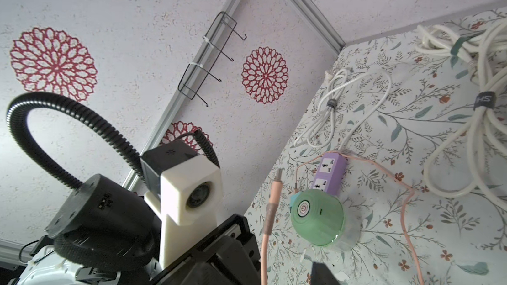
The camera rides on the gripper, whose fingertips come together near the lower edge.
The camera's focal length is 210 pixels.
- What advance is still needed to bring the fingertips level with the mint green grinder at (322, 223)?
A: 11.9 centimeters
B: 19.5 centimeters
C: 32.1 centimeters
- B: 19.5 centimeters
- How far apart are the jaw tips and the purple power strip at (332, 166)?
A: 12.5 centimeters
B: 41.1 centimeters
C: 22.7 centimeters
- B: 41.1 centimeters
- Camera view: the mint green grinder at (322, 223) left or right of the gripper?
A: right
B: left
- A: right
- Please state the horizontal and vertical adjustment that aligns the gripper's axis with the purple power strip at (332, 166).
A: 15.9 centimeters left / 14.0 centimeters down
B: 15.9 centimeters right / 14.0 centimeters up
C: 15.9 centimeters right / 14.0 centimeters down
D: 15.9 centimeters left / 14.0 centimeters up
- C: 15.9 centimeters right / 14.0 centimeters down
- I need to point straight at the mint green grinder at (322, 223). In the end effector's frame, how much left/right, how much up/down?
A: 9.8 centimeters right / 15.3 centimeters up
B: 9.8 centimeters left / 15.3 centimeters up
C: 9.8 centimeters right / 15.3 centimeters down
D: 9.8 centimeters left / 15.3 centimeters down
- C: 9.8 centimeters right / 15.3 centimeters down
